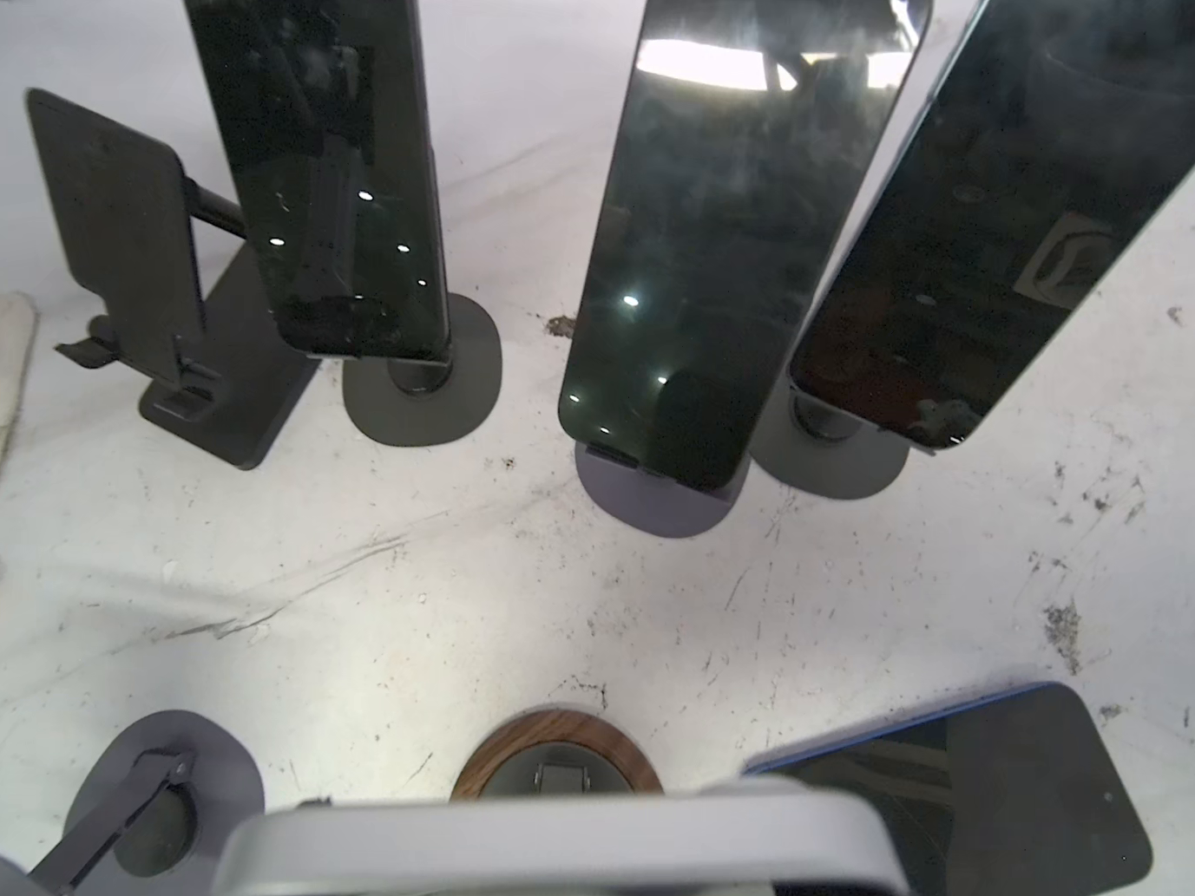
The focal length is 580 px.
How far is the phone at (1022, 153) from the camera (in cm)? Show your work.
Actual span ≈ 7.2 cm
Opposite edges: (940, 86), (1130, 243)
Span in the image = sqrt((1130 - 940)^2 + (243 - 86)^2) = 246 px
Depth = focal length * actual span / span in the image = 580 * 7.2 / 246 = 17.0 cm
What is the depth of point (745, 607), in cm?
26.5
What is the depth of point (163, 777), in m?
0.239
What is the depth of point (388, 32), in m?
0.175
